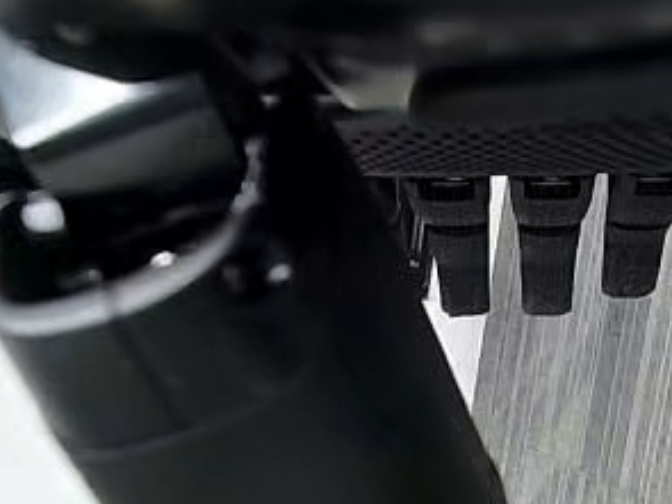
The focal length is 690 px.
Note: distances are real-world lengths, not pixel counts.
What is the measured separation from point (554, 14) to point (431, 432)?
0.112 feet

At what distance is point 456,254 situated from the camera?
15.5 centimetres

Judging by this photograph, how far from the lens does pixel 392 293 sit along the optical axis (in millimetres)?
60

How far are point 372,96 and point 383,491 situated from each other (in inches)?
1.32

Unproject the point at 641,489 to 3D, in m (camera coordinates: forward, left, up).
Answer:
(0.746, -0.361, -0.283)

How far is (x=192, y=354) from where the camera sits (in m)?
0.052

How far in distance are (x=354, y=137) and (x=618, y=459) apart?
827 millimetres

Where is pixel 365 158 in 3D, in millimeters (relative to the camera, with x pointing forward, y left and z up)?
(87, -4, 11)

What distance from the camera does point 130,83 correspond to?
2.20 inches

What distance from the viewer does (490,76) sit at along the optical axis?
0.182 ft

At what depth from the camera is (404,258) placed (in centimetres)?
6.4

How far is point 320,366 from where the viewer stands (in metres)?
0.053

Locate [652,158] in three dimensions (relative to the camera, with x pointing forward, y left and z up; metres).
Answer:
(0.084, -0.040, 0.012)

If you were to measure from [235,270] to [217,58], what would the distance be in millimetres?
16

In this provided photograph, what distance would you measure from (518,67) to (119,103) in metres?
0.029

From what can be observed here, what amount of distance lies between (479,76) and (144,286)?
0.029 metres

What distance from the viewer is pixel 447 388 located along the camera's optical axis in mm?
63

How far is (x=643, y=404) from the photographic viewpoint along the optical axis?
759 mm
